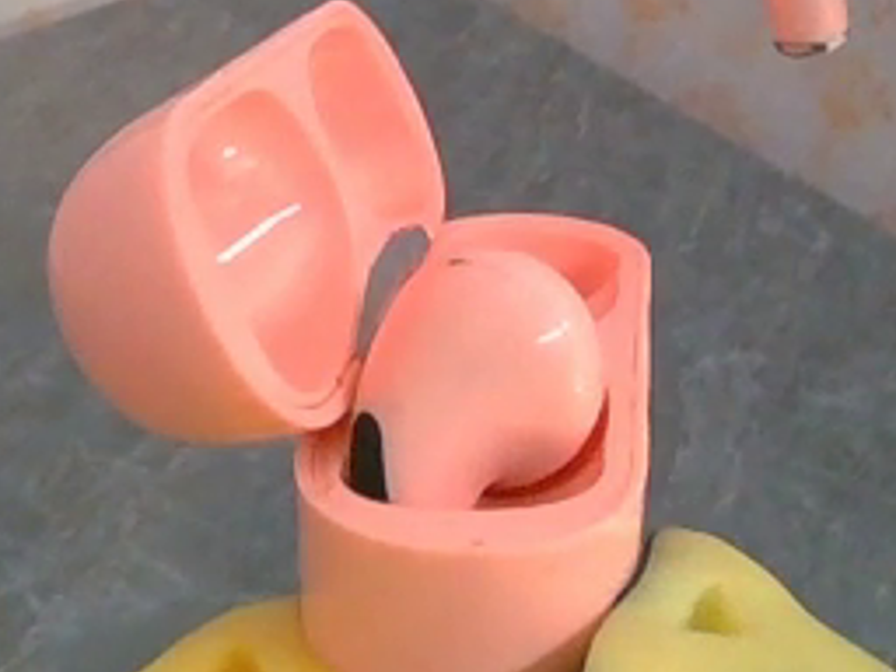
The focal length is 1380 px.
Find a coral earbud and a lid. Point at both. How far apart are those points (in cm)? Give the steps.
Coral earbud: pixel (481, 369), depth ≈ 8.1 cm
Lid: pixel (281, 183), depth ≈ 9.6 cm
Offset across the image ≈ 1.7 cm
Depth offset = 9.6 − 8.1 = 1.5 cm
Straight-line distance = √(offset across the image² + depth offset²) = √(1.7² + 1.5²) = 2.3 cm
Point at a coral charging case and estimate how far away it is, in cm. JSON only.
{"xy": [428, 649], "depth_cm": 7.6}
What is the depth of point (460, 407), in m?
0.081
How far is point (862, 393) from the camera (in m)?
0.625
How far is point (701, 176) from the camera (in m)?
0.747
